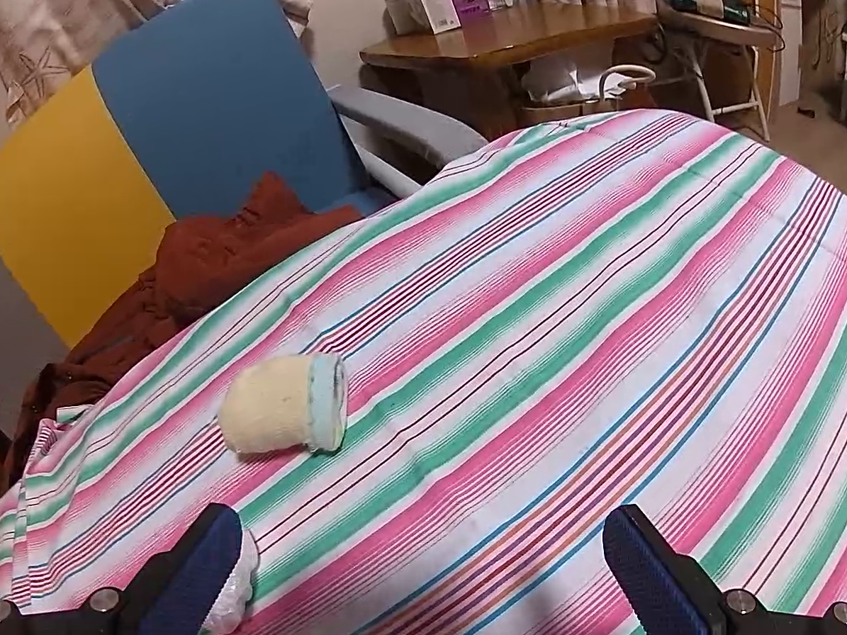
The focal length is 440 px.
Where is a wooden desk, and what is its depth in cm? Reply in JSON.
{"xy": [509, 35], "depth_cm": 66.1}
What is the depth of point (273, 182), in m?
0.641
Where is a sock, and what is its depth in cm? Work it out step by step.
Location: (285, 407)
Edges: (278, 354), (285, 449)
Size in the image = √((285 - 278)² + (449 - 354)²) = 95 px
Physical size ≈ 5.7 cm
Depth = focal length × physical size / size in the image = 440 × 5.7 / 95 = 26.4 cm
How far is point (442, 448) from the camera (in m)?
0.234
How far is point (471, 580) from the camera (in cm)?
18.9
